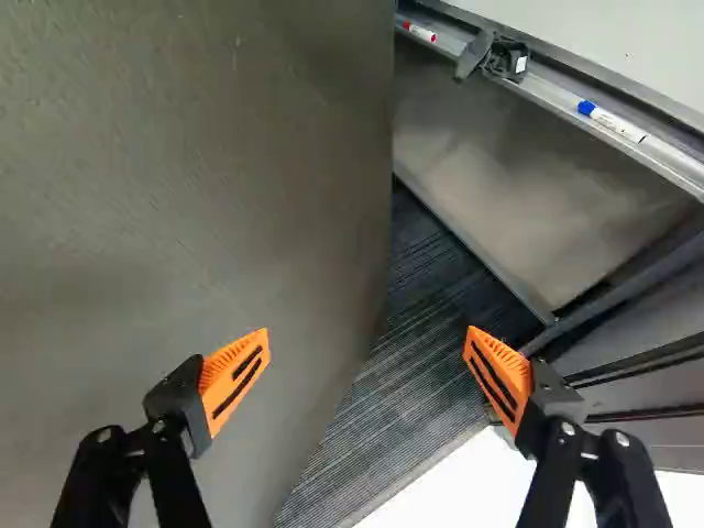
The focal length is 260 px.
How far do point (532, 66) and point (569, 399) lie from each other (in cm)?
67.9

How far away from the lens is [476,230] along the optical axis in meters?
1.048

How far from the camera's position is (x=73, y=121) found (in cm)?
10.3

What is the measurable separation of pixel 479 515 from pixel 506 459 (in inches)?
6.85

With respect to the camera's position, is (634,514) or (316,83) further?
(316,83)

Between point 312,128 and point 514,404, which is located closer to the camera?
point 514,404

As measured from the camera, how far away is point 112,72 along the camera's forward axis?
108 mm

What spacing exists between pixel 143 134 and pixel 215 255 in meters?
0.085

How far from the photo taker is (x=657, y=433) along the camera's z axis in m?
0.307

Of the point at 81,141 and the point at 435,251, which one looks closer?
the point at 81,141

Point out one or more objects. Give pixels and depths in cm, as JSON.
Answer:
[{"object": "blue-capped marker", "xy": [613, 122], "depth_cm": 42.9}, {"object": "tray", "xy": [539, 92], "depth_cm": 50.5}]

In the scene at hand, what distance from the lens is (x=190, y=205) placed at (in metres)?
0.161

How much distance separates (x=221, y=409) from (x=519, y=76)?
0.725 meters

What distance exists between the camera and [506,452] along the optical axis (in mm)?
799

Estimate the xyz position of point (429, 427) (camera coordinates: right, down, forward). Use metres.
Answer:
(0.214, 0.483, 0.824)

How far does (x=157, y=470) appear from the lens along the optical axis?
8.7cm

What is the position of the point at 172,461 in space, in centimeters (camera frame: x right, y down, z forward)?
(-6.7, 6.6, 9.1)

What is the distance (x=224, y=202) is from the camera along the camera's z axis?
7.14 inches
